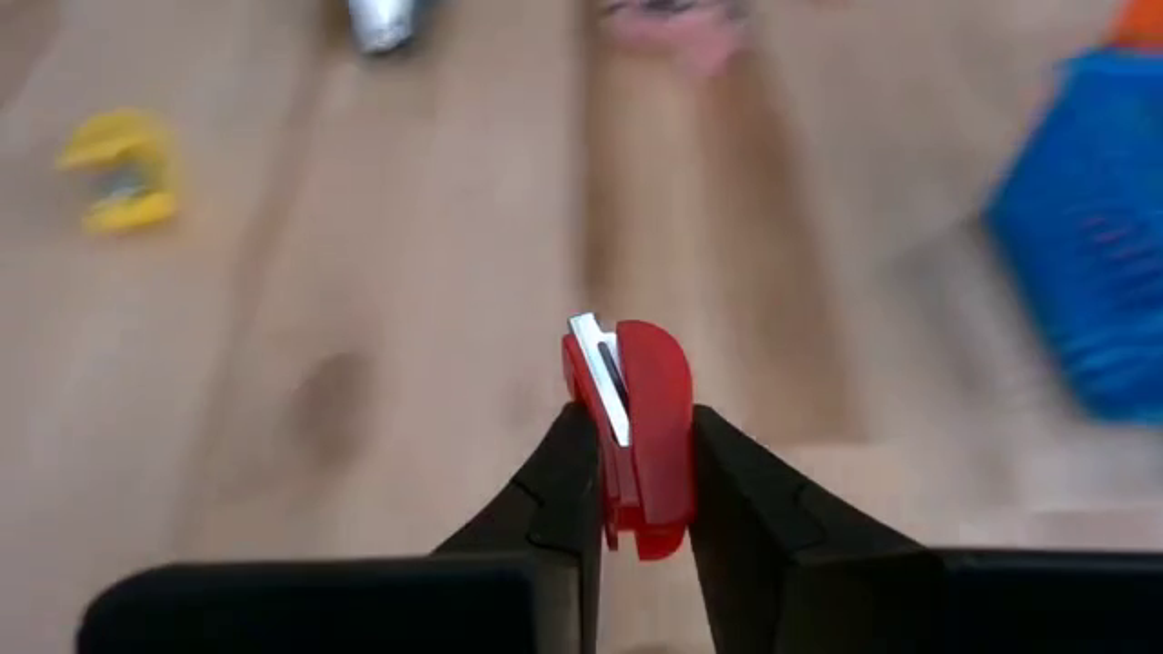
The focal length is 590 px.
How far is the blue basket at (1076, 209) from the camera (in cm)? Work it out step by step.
Real size ≈ 10.3 cm
Edges: (1074, 60), (1074, 389)
Size in the image = 389 − 60 = 329 px
Depth = focal length × real size ÷ size in the image = 590 × 10.3 ÷ 329 = 18.5 cm
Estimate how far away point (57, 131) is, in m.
0.19
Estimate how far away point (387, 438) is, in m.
0.15
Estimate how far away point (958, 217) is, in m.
0.22
